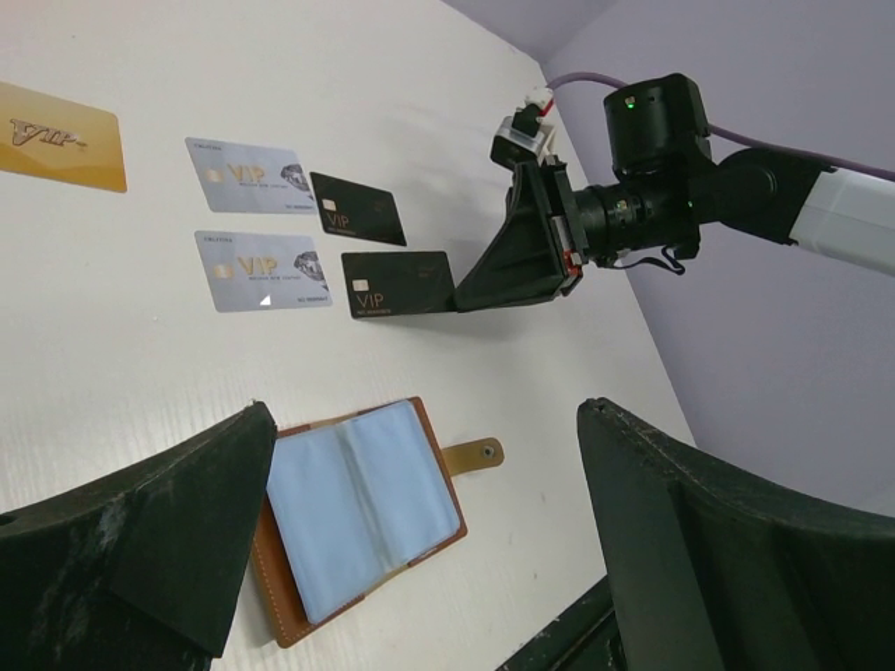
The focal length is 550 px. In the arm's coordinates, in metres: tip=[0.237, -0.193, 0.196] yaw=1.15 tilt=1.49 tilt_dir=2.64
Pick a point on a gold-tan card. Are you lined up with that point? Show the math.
Gold-tan card: at (53, 139)
Going straight down, the gripper lands at: (174, 532)
Gap right in the image ≈ -0.116 m
Gap up in the image ≈ 0.183 m
Image right, in the arm's axes = (cos(yaw), sin(yaw)) = (cos(1.15), sin(1.15)) = (0.408, 0.913)
Image up, in the arm's axes = (-sin(yaw), cos(yaw)) = (-0.913, 0.408)
Move = gap right × image right + gap up × image up = -0.116 × (0.408, 0.913) + 0.183 × (-0.913, 0.408) = (-0.214, -0.031) m
Goal = tip + move = (0.237, -0.193) + (-0.214, -0.031) = (0.023, -0.224) m
Distance to move = √((-0.214)² + (-0.031)²) = 0.216 m
Lined up (within 0.02 m)? 0.216 ≥ 0.02, so no
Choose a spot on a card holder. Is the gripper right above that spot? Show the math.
Card holder: at (287, 614)
Going straight down, the gripper lands at: (174, 532)
Gap right in the image ≈ 0.058 m
Gap up in the image ≈ -0.032 m
Image right, in the arm's axes = (cos(yaw), sin(yaw)) = (cos(1.15), sin(1.15)) = (0.408, 0.913)
Image up, in the arm's axes = (-sin(yaw), cos(yaw)) = (-0.913, 0.408)
Move = gap right × image right + gap up × image up = 0.058 × (0.408, 0.913) + (-0.032) × (-0.913, 0.408) = (0.053, 0.040) m
Goal = tip + move = (0.237, -0.193) + (0.053, 0.040) = (0.290, -0.153) m
Distance to move = √(0.053² + 0.040²) = 0.066 m
Lined up (within 0.02 m)? 0.066 ≥ 0.02, so no
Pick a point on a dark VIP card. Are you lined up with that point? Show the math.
Dark VIP card: at (355, 210)
Going straight down, the gripper lands at: (174, 532)
Gap right in the image ≈ 0.070 m
Gap up in the image ≈ 0.262 m
Image right, in the arm's axes = (cos(yaw), sin(yaw)) = (cos(1.15), sin(1.15)) = (0.408, 0.913)
Image up, in the arm's axes = (-sin(yaw), cos(yaw)) = (-0.913, 0.408)
Move = gap right × image right + gap up × image up = 0.070 × (0.408, 0.913) + 0.262 × (-0.913, 0.408) = (-0.211, 0.171) m
Goal = tip + move = (0.237, -0.193) + (-0.211, 0.171) = (0.026, -0.022) m
Distance to move = √((-0.211)² + 0.171²) = 0.272 m
Lined up (within 0.02 m)? 0.272 ≥ 0.02, so no
